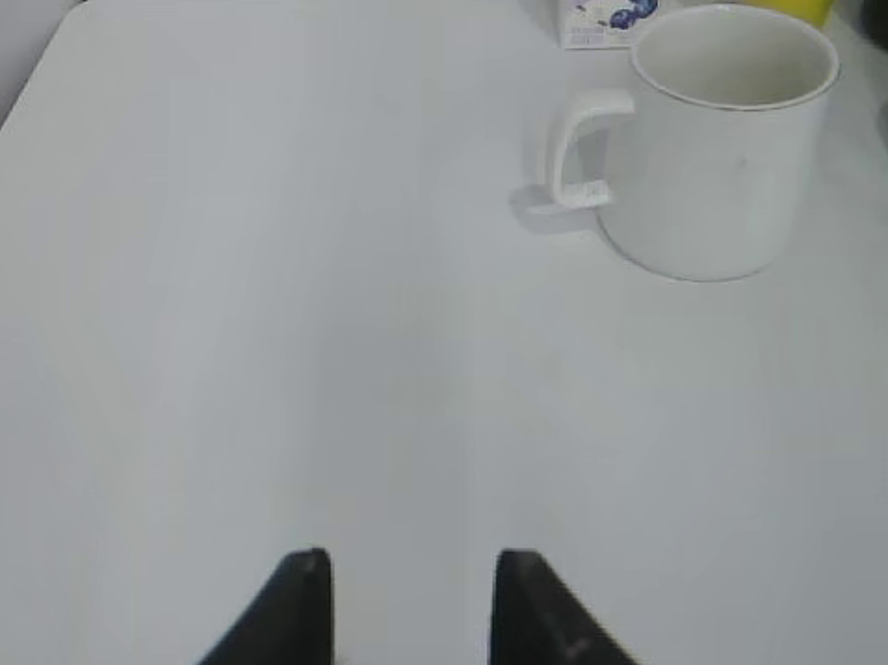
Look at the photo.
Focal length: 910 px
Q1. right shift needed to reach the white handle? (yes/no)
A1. yes

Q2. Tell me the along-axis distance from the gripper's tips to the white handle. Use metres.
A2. 0.294

